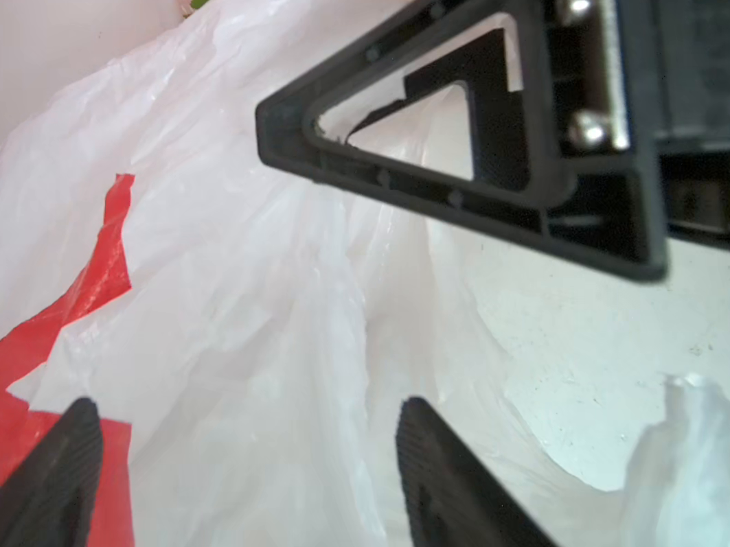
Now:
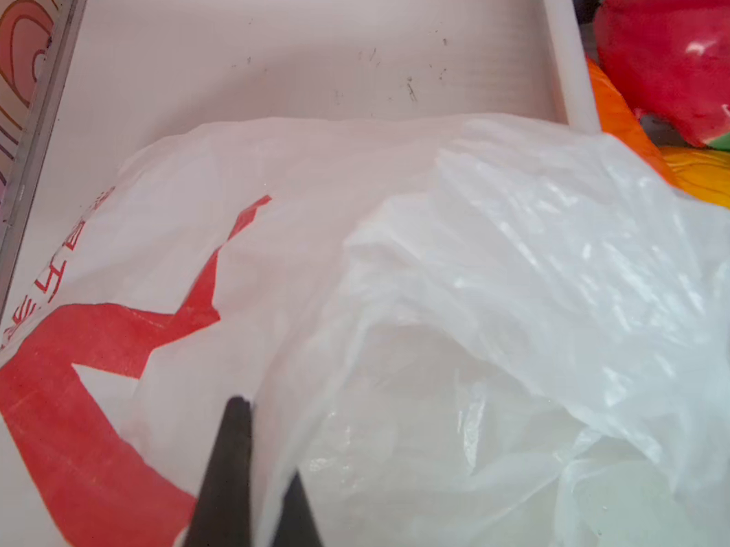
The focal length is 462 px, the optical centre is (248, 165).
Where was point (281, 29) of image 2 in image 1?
[128, 34]
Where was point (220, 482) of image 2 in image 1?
on the gripper
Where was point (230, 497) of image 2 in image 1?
on the gripper
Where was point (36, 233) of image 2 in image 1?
out of view
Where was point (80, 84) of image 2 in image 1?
out of view
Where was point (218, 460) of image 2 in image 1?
on the gripper
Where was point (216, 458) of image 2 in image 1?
on the gripper
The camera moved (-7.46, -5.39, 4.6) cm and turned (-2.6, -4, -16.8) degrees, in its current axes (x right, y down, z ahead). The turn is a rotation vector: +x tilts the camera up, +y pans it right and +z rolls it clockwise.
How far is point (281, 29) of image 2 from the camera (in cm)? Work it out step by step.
Match in image 1: (128, 34)
Lens distortion: small, but non-square pixels can throw off triangulation
Depth by eye ≈ 41.2 cm
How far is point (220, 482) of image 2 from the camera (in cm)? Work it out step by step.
Match in image 1: it moves with the camera, so can't triangulate
Depth by eye ≈ 7.0 cm
